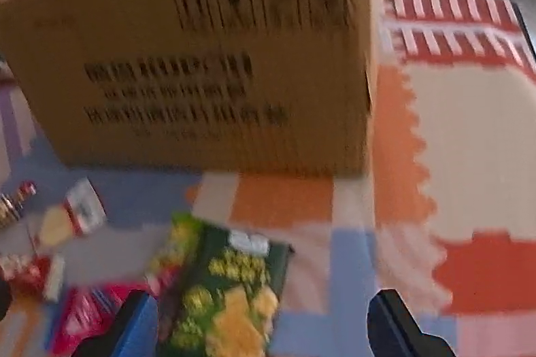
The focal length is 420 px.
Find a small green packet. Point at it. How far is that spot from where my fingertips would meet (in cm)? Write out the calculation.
Where the fingertips would meet: pixel (266, 299), depth: about 12.9 cm
Small green packet: pixel (216, 345), depth: about 17.9 cm
Ahead = object depth - fingertip depth = 17.9 - 12.9 = 5.0 cm
Right of the fingertips: about -2.2 cm
Down from the fingertips: about 3.7 cm
Straight-line distance = sqrt(ahead^2 + right^2 + down^2) = sqrt(5.0^2 + (-2.2)^2 + 3.7^2) = 6.6 cm
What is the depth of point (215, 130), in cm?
24.6
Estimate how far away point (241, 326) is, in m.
0.185
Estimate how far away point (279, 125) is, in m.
0.235
